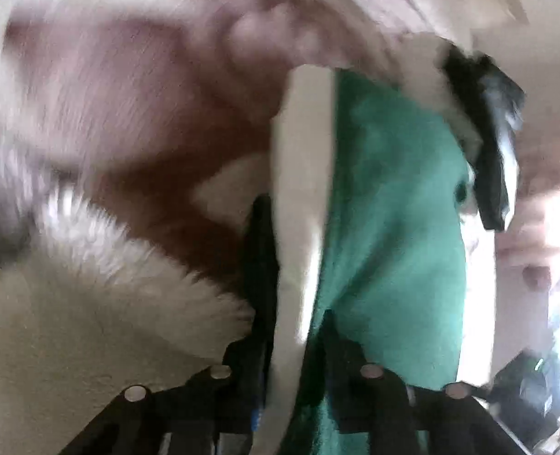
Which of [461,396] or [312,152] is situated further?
[312,152]

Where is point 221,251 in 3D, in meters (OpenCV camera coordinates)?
(-0.036, 0.014, 0.172)

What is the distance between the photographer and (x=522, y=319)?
3.428ft

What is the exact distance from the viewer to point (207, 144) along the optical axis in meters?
0.178

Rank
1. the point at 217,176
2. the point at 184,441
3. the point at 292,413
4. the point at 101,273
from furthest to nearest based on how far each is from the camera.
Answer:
the point at 217,176, the point at 101,273, the point at 292,413, the point at 184,441

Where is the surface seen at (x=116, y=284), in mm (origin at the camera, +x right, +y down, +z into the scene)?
(-88, 29, 131)

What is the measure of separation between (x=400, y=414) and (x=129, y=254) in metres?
0.143

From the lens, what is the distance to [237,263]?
6.99 inches

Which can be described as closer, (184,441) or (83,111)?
(184,441)

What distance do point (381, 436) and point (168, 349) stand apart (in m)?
0.130

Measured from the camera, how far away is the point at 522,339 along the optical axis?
98.8cm

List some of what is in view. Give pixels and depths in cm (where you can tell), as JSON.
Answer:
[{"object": "green garment", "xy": [385, 225], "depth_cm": 13.0}, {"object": "white band", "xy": [301, 188]}]

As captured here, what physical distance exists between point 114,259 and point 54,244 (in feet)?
0.119

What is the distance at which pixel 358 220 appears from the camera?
123 mm

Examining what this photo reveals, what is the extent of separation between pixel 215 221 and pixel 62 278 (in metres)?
0.099

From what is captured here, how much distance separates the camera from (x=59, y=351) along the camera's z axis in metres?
0.103

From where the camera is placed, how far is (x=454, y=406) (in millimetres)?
55

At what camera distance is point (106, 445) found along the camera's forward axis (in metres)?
0.045
